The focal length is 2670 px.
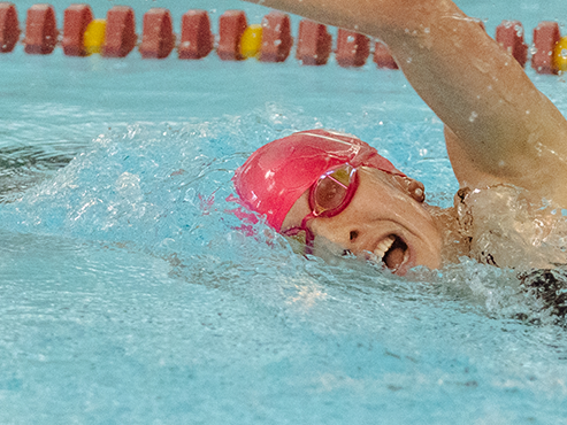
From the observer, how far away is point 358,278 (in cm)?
495

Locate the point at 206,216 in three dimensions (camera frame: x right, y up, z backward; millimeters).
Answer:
(-168, -9, -5863)

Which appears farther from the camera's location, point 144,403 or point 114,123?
point 114,123

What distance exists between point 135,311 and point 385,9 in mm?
1269

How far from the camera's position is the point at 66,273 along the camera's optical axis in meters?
5.61

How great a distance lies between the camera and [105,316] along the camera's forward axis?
5153 mm

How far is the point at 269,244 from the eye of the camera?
15.8 ft

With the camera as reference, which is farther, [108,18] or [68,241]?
[108,18]

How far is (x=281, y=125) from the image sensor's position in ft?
24.4

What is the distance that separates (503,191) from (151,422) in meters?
0.73

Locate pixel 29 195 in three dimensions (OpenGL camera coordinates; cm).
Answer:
(-62, 4, -662)

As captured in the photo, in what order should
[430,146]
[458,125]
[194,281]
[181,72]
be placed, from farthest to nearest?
[181,72]
[430,146]
[194,281]
[458,125]

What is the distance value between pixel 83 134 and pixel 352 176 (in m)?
3.27

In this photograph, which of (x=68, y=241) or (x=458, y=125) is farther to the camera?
(x=68, y=241)

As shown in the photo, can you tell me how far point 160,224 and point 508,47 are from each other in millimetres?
2483

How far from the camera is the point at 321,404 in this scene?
14.7ft

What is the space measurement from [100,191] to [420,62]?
2.42m

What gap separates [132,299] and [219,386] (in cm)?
74

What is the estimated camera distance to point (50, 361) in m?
4.79

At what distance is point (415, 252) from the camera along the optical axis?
15.3ft

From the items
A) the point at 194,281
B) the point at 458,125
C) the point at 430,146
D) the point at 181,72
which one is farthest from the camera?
the point at 181,72

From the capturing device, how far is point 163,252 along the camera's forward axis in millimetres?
5882

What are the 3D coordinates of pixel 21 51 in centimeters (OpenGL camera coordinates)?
(-88, 54, -905)
